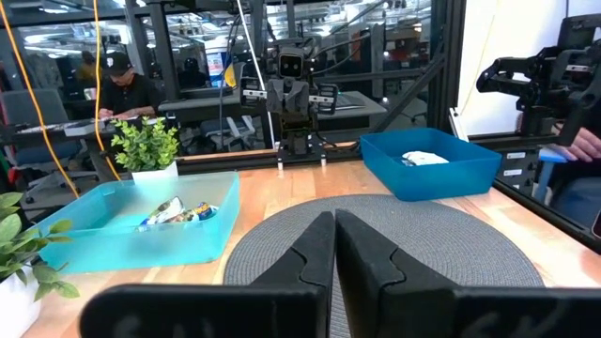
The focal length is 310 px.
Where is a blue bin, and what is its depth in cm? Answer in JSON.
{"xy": [462, 177], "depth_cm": 52.1}
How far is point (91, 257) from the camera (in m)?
0.408
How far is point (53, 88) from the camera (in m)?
3.276
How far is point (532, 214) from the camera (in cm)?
46.1
